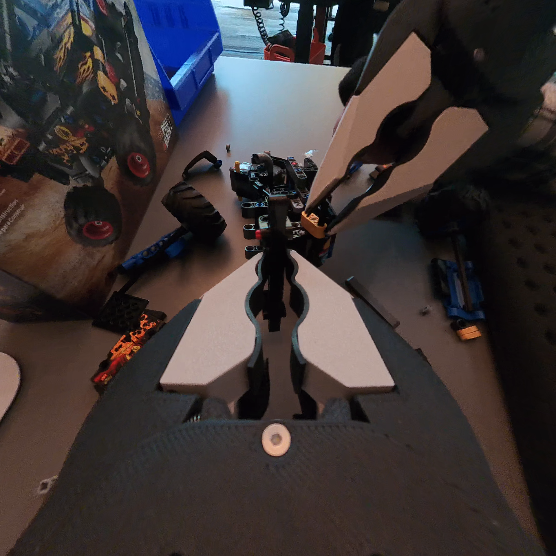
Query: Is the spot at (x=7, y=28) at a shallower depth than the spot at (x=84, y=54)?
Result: Yep
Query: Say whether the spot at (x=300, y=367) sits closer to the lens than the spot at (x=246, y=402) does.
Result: Yep
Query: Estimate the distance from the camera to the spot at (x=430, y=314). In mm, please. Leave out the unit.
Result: 198
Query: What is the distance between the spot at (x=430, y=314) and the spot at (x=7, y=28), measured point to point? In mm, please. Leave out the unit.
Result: 321
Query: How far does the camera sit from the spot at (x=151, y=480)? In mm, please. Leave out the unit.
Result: 43
